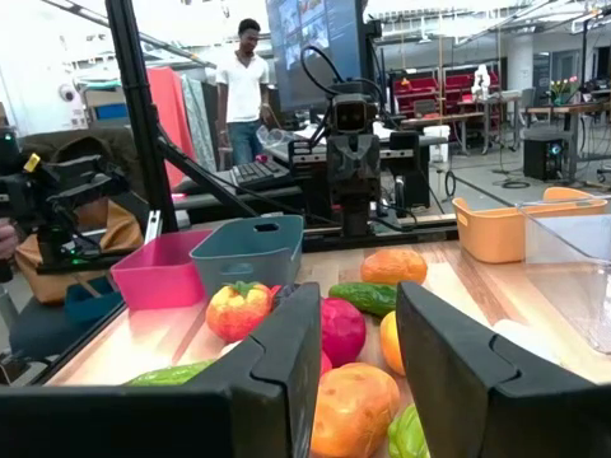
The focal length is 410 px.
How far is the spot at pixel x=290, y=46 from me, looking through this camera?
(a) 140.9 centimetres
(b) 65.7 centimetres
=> (a) 140.9 centimetres
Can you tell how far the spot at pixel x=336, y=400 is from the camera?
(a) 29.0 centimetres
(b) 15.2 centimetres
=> (a) 29.0 centimetres
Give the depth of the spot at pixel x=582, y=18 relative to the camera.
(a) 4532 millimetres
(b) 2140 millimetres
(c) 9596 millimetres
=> (a) 4532 millimetres
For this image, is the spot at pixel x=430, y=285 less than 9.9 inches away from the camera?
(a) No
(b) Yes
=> (a) No
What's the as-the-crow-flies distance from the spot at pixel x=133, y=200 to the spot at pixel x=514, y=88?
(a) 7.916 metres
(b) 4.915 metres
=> (b) 4.915 metres
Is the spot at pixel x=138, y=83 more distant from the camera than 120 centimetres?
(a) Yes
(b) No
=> (b) No
